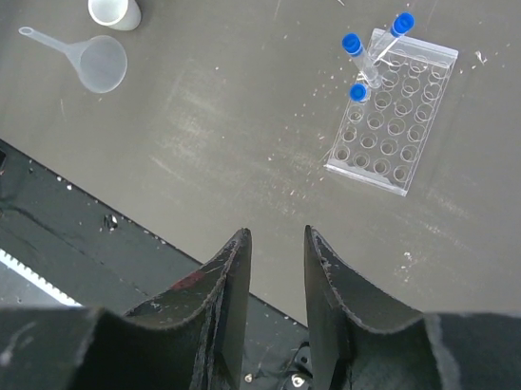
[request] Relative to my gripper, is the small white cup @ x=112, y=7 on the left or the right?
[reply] left
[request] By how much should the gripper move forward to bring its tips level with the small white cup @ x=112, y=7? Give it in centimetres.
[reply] about 30.3 cm
